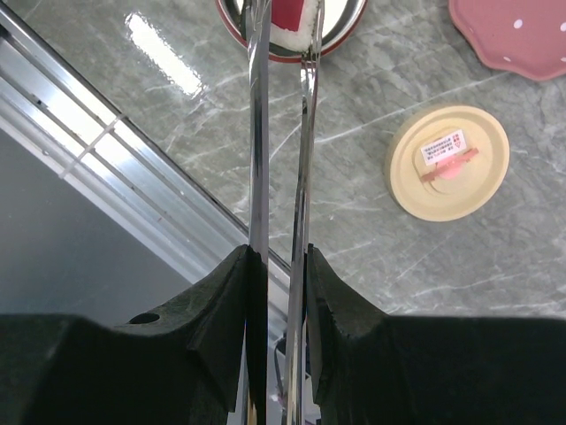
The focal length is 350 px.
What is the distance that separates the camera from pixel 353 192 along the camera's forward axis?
1.188 feet

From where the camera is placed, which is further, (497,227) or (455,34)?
(497,227)

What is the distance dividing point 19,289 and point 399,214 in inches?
17.23

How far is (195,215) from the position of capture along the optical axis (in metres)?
0.37

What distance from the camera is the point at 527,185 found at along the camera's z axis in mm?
364

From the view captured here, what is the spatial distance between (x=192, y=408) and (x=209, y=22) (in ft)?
1.01

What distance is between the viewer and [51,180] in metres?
0.35

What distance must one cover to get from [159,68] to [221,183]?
0.12 m

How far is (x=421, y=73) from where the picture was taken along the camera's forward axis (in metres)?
0.32

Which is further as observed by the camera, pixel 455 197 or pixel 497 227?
pixel 497 227

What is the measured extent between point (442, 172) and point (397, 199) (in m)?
0.05

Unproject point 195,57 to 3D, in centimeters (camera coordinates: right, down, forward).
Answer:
(-8.4, -13.5, 30.7)

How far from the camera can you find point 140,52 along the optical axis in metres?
0.30

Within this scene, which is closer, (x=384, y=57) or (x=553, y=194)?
(x=384, y=57)

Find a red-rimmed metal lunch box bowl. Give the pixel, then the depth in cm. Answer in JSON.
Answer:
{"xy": [340, 34], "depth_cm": 25.8}

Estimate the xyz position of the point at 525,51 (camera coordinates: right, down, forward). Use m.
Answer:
(0.207, -0.139, 0.301)

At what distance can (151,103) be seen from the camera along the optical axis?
0.32 meters

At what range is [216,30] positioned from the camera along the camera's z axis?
29.9 cm
